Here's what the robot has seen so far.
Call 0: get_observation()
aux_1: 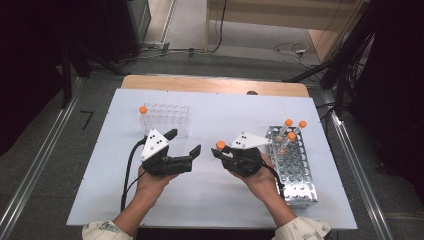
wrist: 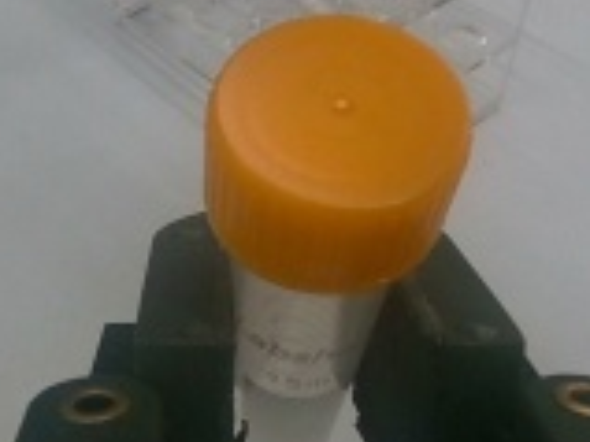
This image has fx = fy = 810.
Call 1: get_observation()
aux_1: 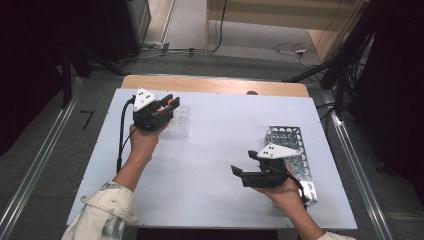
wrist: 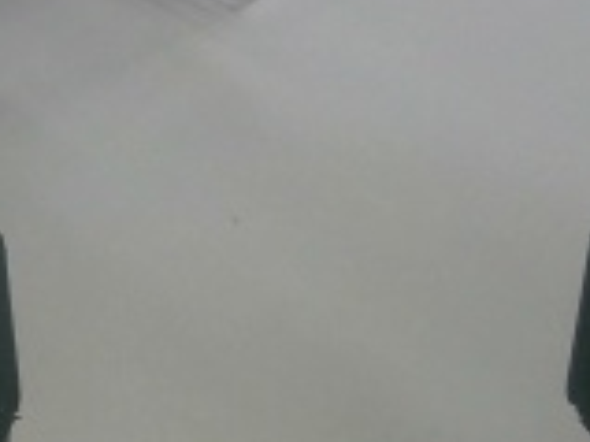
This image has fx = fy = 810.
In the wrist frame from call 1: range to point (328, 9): 12 in
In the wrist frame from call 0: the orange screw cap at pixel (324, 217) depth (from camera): 3 in
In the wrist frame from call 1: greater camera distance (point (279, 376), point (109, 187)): point (109, 187)
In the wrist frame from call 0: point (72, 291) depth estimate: 10 in
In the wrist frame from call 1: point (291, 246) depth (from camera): 10 in
